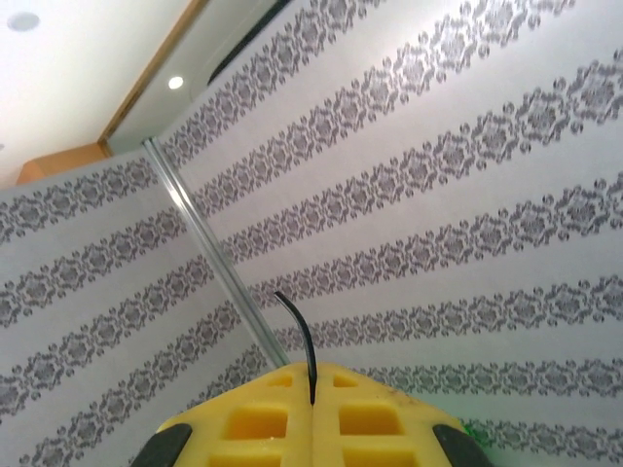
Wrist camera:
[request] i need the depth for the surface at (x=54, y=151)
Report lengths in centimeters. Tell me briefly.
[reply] Roughly 349.6 cm.
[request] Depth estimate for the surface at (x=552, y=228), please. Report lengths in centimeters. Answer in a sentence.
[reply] The camera is 52.3 cm from the surface at (x=552, y=228).
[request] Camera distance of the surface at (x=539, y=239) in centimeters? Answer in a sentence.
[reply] I'd say 53.9 cm.
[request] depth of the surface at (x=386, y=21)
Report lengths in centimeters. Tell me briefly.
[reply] 52.8 cm or so.
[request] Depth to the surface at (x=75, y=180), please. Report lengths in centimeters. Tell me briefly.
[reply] Maybe 78.6 cm.
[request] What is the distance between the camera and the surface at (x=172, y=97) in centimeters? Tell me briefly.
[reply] 361.3 cm or so.
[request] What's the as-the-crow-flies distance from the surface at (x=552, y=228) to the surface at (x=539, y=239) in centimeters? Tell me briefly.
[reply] Straight line: 2.4 cm.
